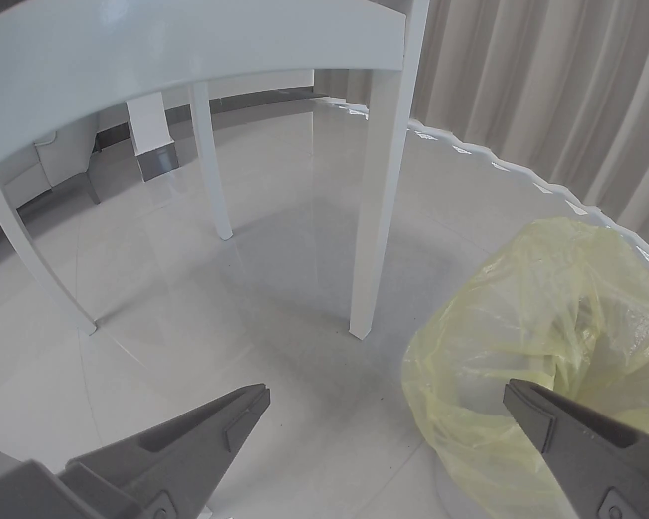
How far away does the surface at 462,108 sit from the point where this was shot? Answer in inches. 40.2in
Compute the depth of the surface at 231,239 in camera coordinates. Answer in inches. 22.7in
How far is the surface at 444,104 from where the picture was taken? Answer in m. 1.107m
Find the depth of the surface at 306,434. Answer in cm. 29.4cm
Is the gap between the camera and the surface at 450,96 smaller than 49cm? no
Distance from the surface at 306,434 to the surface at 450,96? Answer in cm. 145.6cm
